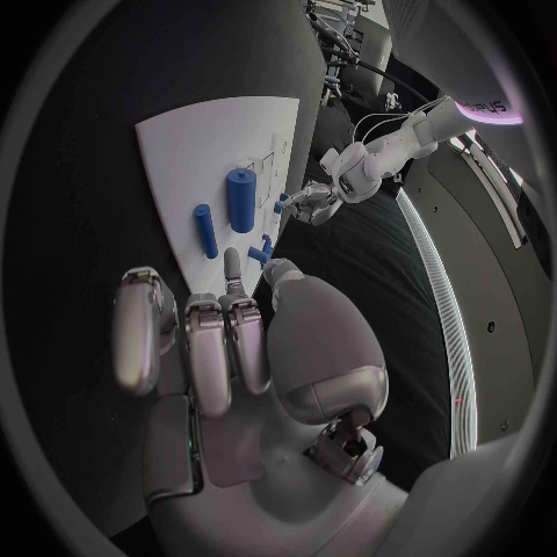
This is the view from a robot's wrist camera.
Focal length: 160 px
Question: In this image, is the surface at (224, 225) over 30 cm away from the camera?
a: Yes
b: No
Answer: b: No

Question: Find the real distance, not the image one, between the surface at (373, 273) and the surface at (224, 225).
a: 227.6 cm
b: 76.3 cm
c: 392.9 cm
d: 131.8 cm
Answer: d: 131.8 cm

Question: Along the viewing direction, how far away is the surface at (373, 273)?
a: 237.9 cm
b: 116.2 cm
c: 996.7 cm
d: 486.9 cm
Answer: b: 116.2 cm

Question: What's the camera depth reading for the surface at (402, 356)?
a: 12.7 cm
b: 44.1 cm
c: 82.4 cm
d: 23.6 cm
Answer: c: 82.4 cm

